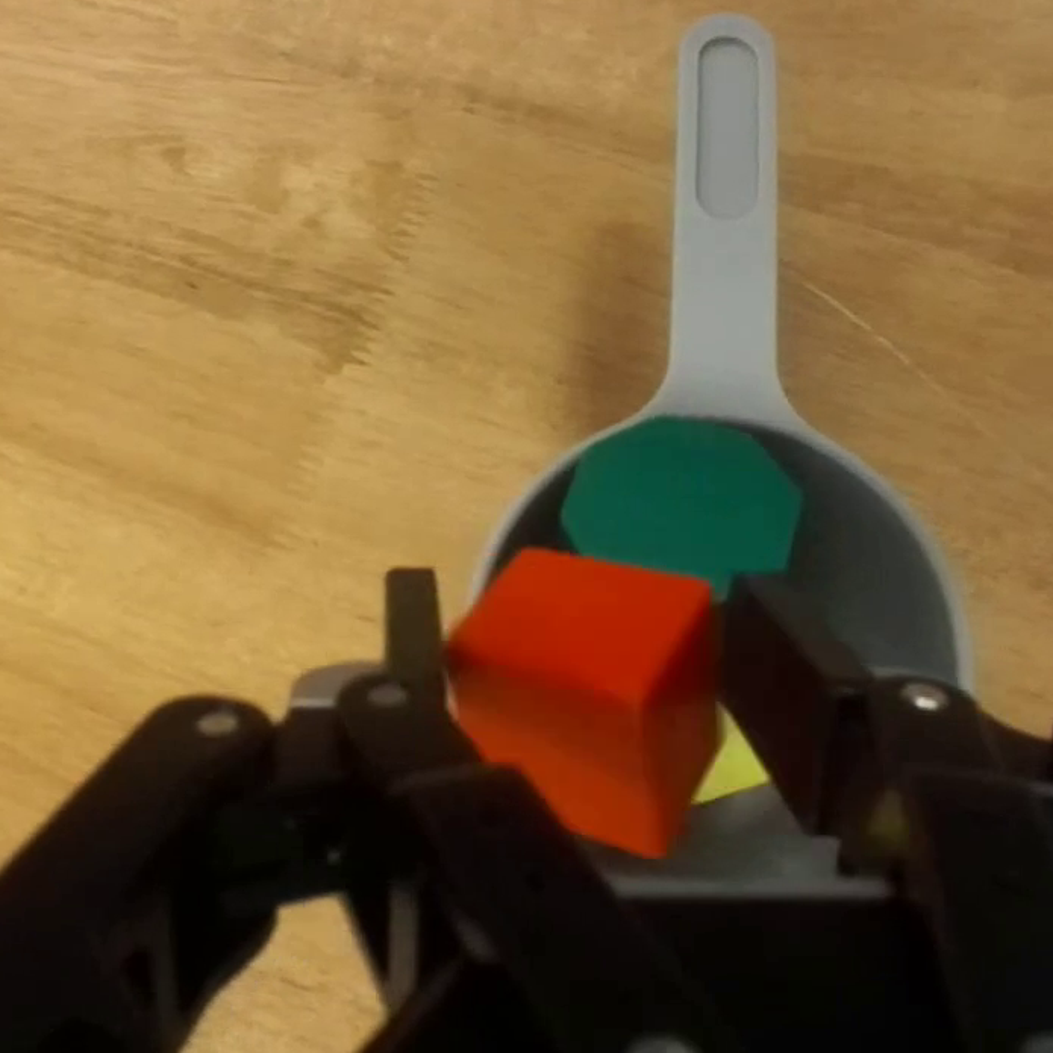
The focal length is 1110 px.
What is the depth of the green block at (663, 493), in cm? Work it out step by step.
Physical size: about 3.7 cm
Edge pixels: (577, 465), (793, 535)
Size in the image = sqrt((793 - 577)^2 + (535 - 465)^2) = 227 px
Depth = focal length * physical size / size in the image = 1110 * 3.7 / 227 = 18.1 cm
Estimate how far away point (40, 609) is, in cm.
25.9
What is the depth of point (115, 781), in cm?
10.8
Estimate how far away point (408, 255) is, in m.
0.274
